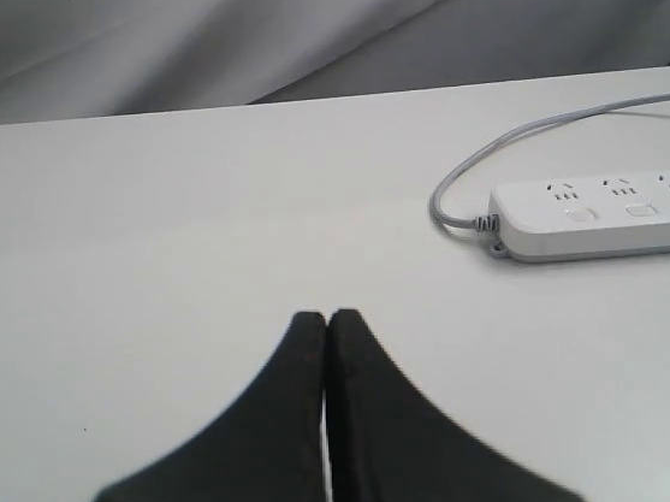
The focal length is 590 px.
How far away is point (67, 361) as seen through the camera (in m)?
0.367

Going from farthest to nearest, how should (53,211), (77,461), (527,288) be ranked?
(53,211), (527,288), (77,461)

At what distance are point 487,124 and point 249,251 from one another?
29.5 centimetres

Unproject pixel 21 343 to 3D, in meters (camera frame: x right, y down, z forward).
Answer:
(-0.201, 0.059, 0.382)

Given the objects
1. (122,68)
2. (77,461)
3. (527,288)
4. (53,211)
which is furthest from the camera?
(122,68)

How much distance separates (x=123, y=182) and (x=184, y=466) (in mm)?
523

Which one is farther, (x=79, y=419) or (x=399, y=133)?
(x=399, y=133)

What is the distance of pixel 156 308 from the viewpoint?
401mm

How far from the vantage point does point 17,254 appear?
18.23 inches

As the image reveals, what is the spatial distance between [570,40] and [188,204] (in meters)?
0.762

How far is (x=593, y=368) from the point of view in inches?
13.28

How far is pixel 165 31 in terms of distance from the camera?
0.847 metres

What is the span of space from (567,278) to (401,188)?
0.162 metres

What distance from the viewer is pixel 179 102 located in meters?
0.917

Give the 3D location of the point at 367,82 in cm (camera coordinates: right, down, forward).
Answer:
(5.3, -27.5, 95.5)

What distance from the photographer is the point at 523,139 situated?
0.577 meters

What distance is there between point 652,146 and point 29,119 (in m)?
0.836

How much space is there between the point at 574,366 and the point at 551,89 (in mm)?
414

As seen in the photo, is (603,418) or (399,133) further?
(399,133)

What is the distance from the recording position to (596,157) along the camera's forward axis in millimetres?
537

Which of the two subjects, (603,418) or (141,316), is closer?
(603,418)

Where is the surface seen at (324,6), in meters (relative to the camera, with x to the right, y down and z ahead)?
(-0.016, -0.365, 0.870)

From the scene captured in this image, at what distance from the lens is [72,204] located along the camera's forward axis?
519 millimetres
